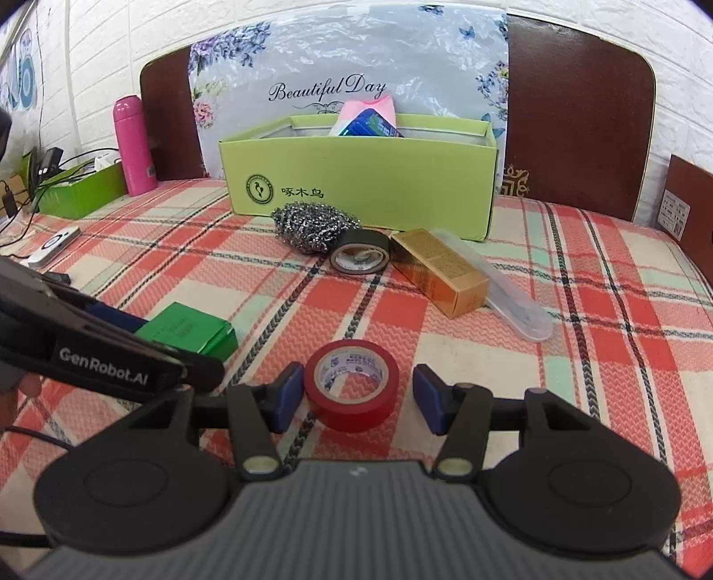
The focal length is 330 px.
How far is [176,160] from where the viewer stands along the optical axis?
53.6 cm

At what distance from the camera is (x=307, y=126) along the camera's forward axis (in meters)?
0.427

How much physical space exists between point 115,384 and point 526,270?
28.2cm

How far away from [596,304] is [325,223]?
0.228 m

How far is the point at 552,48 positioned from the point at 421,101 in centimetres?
19.0

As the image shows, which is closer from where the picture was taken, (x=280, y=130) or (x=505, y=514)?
(x=505, y=514)

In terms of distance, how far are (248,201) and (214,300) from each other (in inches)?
5.85

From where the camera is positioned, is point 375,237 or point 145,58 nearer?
point 375,237

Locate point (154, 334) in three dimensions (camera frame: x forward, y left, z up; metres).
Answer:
(0.181, 0.128, -0.029)

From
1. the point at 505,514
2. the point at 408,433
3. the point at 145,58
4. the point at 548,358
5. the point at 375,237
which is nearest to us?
the point at 505,514

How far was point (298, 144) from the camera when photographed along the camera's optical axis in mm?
283

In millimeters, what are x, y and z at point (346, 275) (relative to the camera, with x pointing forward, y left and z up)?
(256, 8, 11)

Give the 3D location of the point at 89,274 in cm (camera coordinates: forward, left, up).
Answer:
(28.2, 29.9, 1.6)

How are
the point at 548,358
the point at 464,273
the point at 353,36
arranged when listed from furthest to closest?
the point at 353,36
the point at 464,273
the point at 548,358

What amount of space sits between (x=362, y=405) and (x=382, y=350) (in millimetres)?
34

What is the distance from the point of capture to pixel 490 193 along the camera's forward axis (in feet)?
0.836

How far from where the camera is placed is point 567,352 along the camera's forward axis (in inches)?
7.10

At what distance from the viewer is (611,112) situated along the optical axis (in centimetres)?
27.9

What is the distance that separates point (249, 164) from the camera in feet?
1.030

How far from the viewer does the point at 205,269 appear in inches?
10.76

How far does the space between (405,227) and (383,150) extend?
75 millimetres

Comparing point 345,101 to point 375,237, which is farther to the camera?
point 345,101

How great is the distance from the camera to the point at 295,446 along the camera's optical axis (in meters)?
0.143
